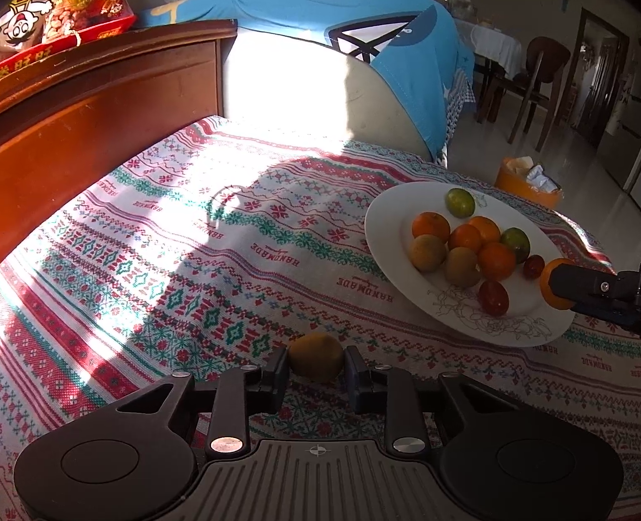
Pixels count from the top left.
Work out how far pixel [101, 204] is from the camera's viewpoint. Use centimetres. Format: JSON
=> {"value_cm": 25.4}
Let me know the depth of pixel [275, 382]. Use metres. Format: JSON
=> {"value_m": 0.105}
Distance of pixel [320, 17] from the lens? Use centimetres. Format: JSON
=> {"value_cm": 30.4}
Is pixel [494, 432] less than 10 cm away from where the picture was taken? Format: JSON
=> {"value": true}
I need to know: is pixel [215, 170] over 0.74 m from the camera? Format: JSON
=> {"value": false}
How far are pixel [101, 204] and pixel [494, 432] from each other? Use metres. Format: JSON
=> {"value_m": 0.342}
